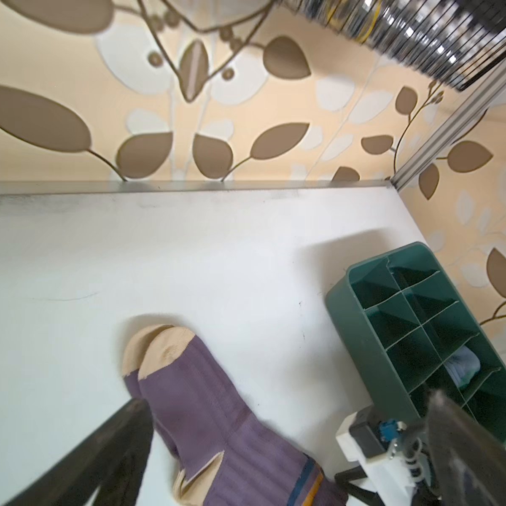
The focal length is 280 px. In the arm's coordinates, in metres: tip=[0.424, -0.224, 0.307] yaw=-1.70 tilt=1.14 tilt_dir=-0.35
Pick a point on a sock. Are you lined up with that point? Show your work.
Sock: at (245, 468)
Where the gripper would land if it went straight down: (173, 455)
Gap right in the image ≈ 0.079 m
Gap up in the image ≈ -0.011 m
Image right, in the arm's axes = (cos(yaw), sin(yaw)) = (cos(-1.70), sin(-1.70)) = (-0.129, -0.992)
Image up, in the arm's axes = (-sin(yaw), cos(yaw)) = (0.992, -0.129)
Move = gap right × image right + gap up × image up = 0.079 × (-0.129, -0.992) + (-0.011) × (0.992, -0.129) = (-0.021, -0.077) m
Target = tip + move = (0.424, -0.224) + (-0.021, -0.077) = (0.403, -0.301) m
Length of the move = √((-0.021)² + (-0.077)²) = 0.080 m
Lined up (within 0.02 m)? 0.080 ≥ 0.02, so no
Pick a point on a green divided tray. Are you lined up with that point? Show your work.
Green divided tray: at (402, 318)
Where the gripper would land if it went straight down: (173, 455)
Gap right in the image ≈ 0.325 m
Gap up in the image ≈ 0.181 m
Image right, in the arm's axes = (cos(yaw), sin(yaw)) = (cos(-1.70), sin(-1.70)) = (-0.129, -0.992)
Image up, in the arm's axes = (-sin(yaw), cos(yaw)) = (0.992, -0.129)
Move = gap right × image right + gap up × image up = 0.325 × (-0.129, -0.992) + 0.181 × (0.992, -0.129) = (0.138, -0.346) m
Target = tip + move = (0.424, -0.224) + (0.138, -0.346) = (0.562, -0.570) m
Length of the move = √(0.138² + (-0.346)²) = 0.373 m
Lined up (within 0.02 m)? 0.373 ≥ 0.02, so no
